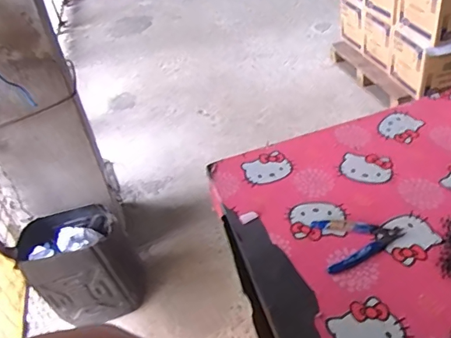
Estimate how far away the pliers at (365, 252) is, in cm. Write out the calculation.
Edges: (312, 228), (400, 228)
True size across the line of sight ≈ 11.8 cm
Size in the image = 400 − 312 = 88 px
Focal length ≈ 450 px
Depth = focal length × true size ÷ size in the image = 450 × 11.8 ÷ 88 = 60.3 cm
